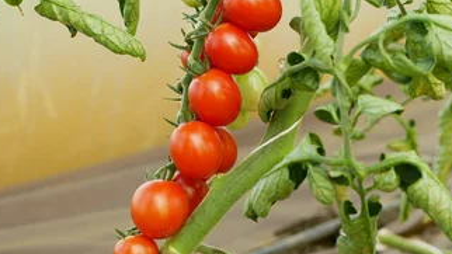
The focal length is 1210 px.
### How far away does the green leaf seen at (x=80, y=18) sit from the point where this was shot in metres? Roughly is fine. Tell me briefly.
The green leaf seen at (x=80, y=18) appears at a camera distance of 0.58 m.

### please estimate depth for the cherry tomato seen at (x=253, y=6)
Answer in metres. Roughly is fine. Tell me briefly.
The depth of the cherry tomato seen at (x=253, y=6) is 0.62 m.

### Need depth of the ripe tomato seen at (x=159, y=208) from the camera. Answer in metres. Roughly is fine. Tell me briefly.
The distance from the camera to the ripe tomato seen at (x=159, y=208) is 0.64 m.

